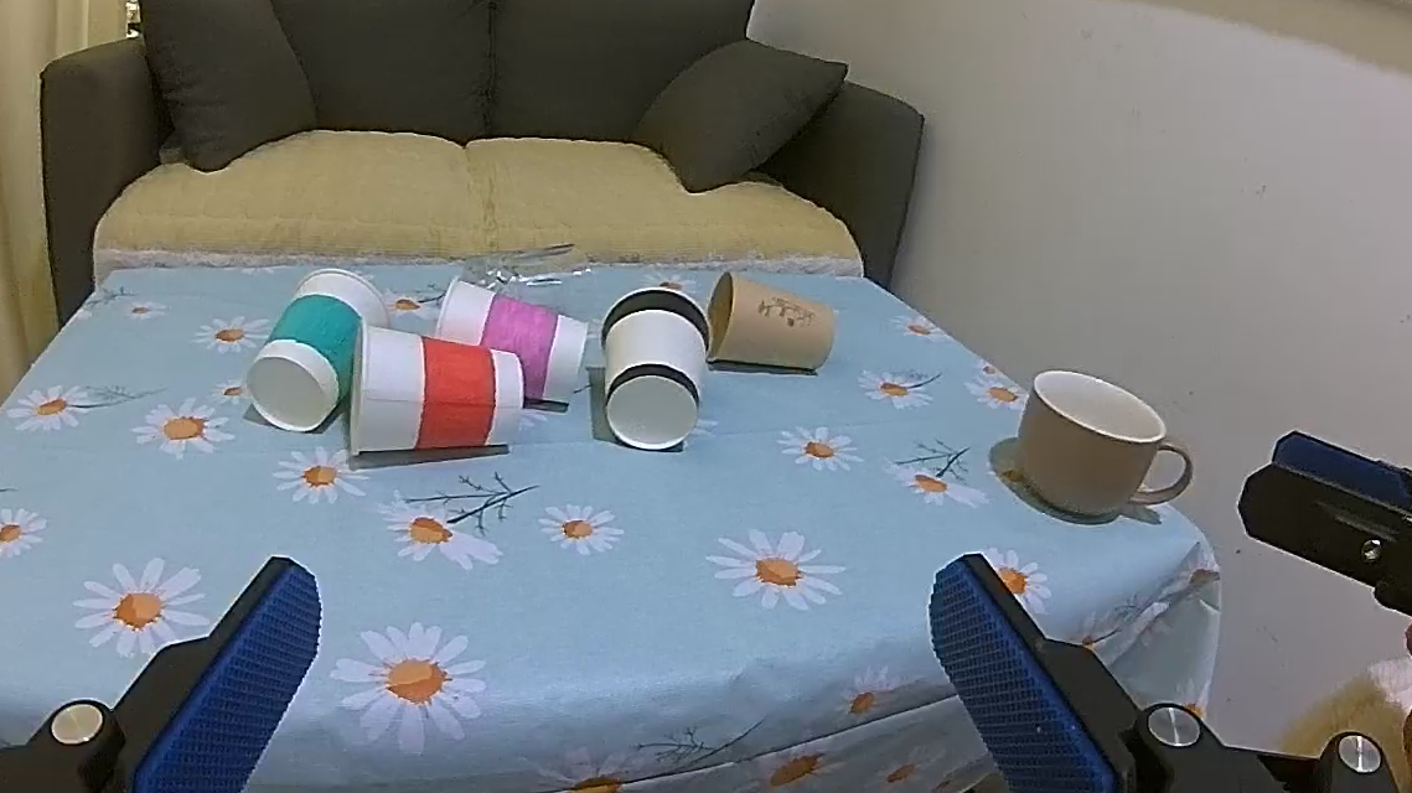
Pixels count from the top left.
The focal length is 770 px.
Carrying the beige mug near (1092,447) to the red-sleeved cup near (441,392) means a horizontal move to the left in the frame.
The teal-sleeved cup near (311,354), compared to the black-banded white cup near (655,367), appears on the left side in the image.
Taking the beige mug near (1092,447) as reference, the brown cup near (770,324) appears on the left side in the photo.
